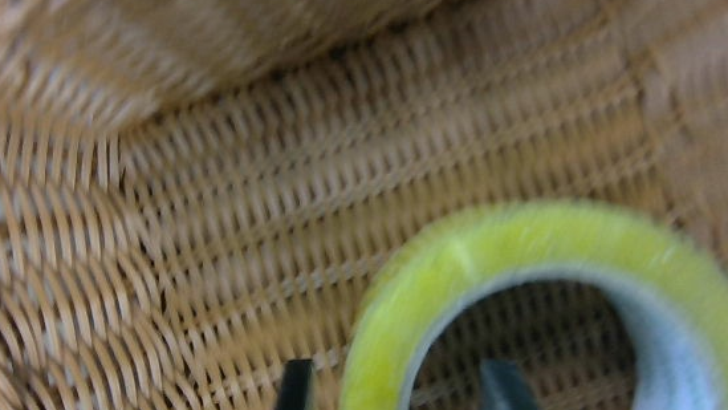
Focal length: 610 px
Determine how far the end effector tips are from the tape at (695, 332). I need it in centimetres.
I estimate 8.8 cm.

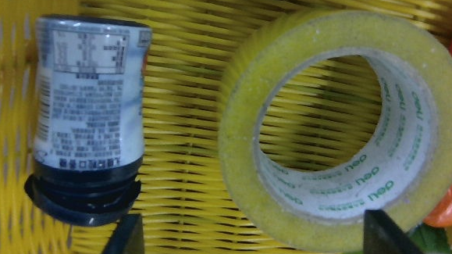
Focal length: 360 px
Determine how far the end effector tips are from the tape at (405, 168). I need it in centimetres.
I estimate 7.7 cm.

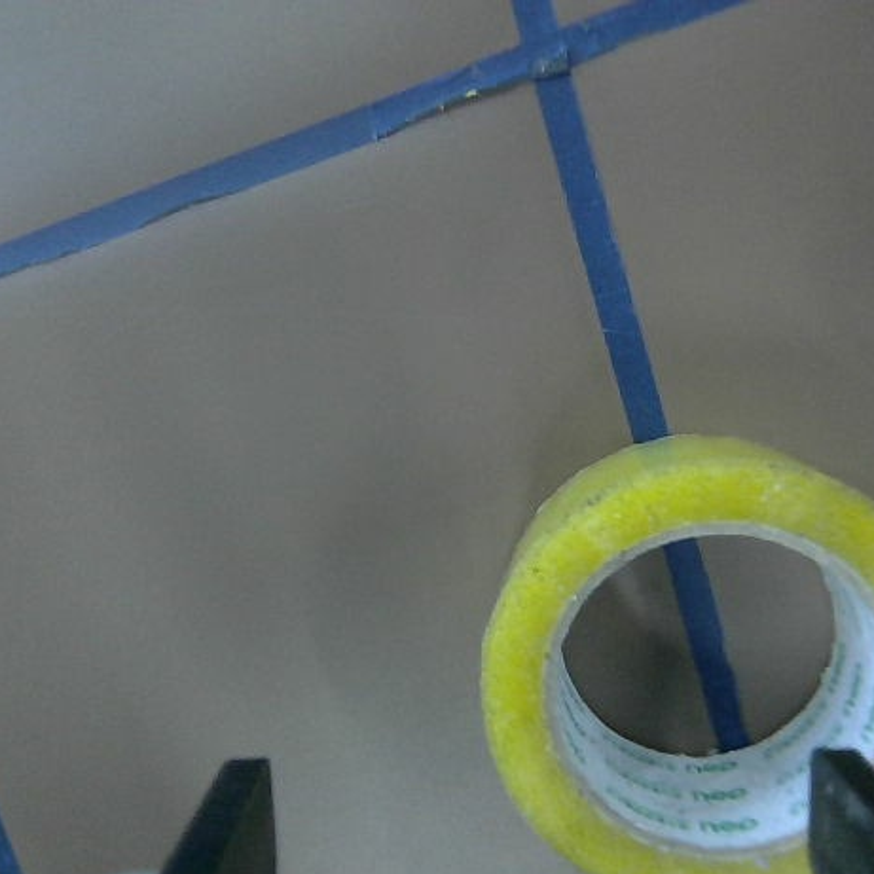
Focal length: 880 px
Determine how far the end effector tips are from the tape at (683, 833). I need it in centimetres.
I estimate 8.3 cm.

